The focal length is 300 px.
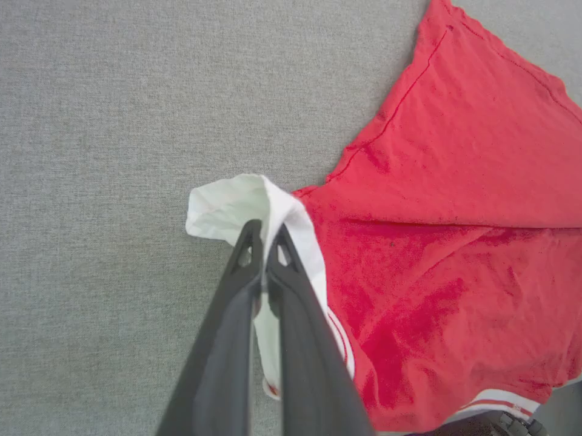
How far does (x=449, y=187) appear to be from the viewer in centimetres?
23.9

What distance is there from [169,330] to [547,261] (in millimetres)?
296

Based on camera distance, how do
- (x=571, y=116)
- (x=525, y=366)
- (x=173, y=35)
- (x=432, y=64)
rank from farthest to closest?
(x=571, y=116), (x=432, y=64), (x=525, y=366), (x=173, y=35)

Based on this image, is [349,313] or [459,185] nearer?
[349,313]

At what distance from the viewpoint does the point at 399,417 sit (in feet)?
0.60

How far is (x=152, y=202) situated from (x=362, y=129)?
0.16m

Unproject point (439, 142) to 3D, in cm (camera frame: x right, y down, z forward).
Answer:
(11.7, -6.0, 24.6)

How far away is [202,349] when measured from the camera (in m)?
0.06

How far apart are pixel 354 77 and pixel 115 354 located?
0.25m

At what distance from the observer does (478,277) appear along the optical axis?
232 millimetres

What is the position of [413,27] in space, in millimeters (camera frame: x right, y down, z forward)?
(110, -172, 270)

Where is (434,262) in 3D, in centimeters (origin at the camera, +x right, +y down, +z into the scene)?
(9.9, 3.1, 21.8)

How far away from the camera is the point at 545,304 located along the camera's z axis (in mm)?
251

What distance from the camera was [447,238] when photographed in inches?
8.90

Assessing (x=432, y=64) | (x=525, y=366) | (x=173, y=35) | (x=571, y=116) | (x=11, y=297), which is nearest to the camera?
(x=11, y=297)

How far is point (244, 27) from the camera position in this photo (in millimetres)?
213

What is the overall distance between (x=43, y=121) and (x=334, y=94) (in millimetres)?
198

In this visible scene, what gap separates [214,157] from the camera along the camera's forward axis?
186 mm

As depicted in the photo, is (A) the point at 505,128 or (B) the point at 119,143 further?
(A) the point at 505,128

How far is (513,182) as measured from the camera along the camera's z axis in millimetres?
262

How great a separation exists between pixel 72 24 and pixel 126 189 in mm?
125

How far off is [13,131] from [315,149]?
19.3 cm

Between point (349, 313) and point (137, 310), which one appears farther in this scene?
point (349, 313)
